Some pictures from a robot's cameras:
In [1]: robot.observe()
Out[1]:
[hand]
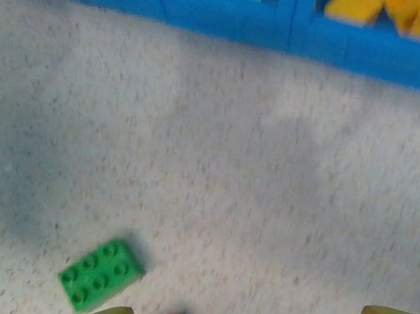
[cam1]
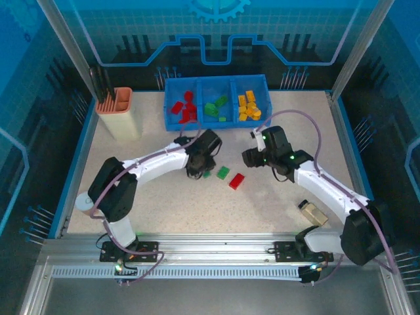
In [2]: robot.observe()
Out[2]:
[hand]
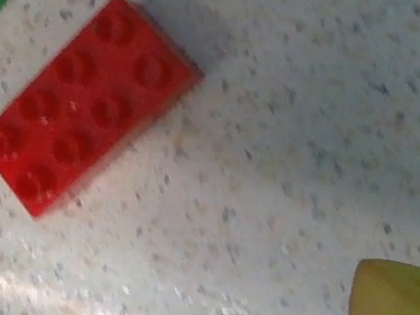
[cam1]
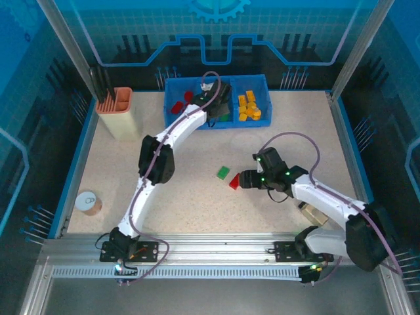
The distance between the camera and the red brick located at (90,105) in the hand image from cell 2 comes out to 15 cm.
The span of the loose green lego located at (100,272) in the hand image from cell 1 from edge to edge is 3 cm.
